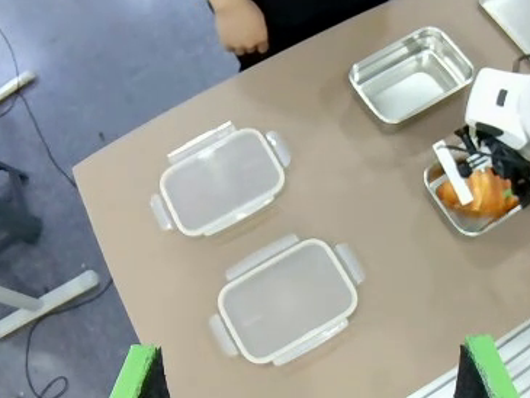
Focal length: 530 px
Prompt: Where along the depth axis is the tray at (416, 73), counting from the camera?
Response: Seen from the camera, the tray at (416, 73) lies at a depth of 88.0 centimeters.

Prompt: How long would the tray at (416, 73) be if I held it up to a ruler?
Response: The actual length of the tray at (416, 73) is close to 18.5 centimeters.

Prompt: Can you estimate how wide the tray at (416, 73) actually is?
Response: Edge to edge, the tray at (416, 73) spans 12.1 centimeters.

